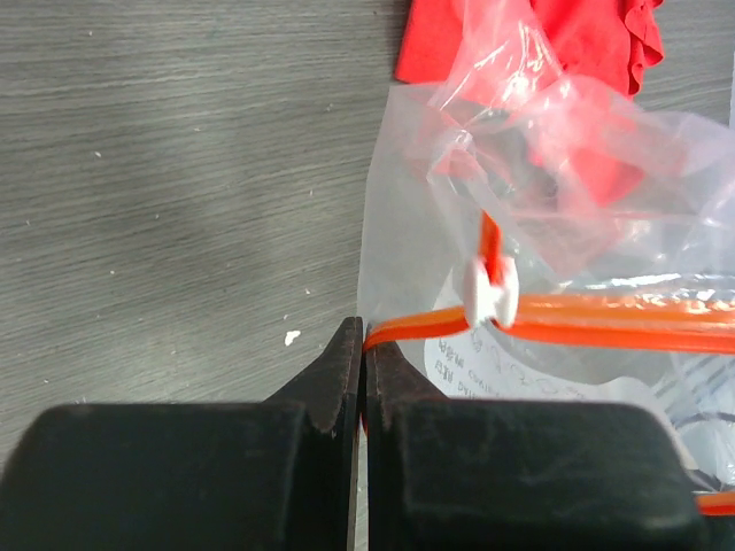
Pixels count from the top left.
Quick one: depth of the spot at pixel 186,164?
21.5 centimeters

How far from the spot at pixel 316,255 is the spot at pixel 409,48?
12.9 centimeters

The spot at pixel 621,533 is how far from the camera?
2.9 centimeters

